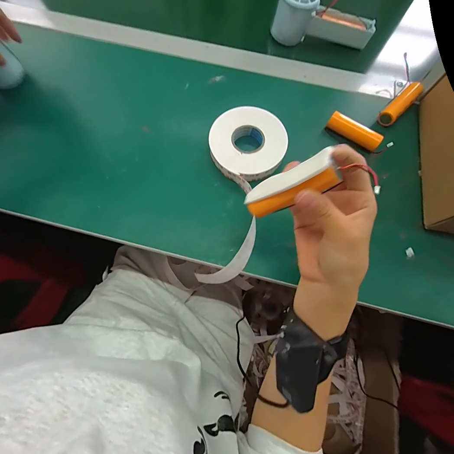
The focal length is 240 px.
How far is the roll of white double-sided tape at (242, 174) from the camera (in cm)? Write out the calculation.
Opposite edges: (248, 105), (231, 279)
True size ≈ 22.3 cm
Size in pixels = √((248 - 231)² + (279 - 105)²) = 175 px
Depth = focal length · true size / size in pixels = 240 · 22.3 / 175 = 30.6 cm
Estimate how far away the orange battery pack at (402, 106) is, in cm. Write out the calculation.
Opposite edges: (421, 83), (380, 124)
True size ≈ 8.3 cm
Size in pixels = √((421 - 380)² + (124 - 83)²) = 58 px
Depth = focal length · true size / size in pixels = 240 · 8.3 / 58 = 34.3 cm
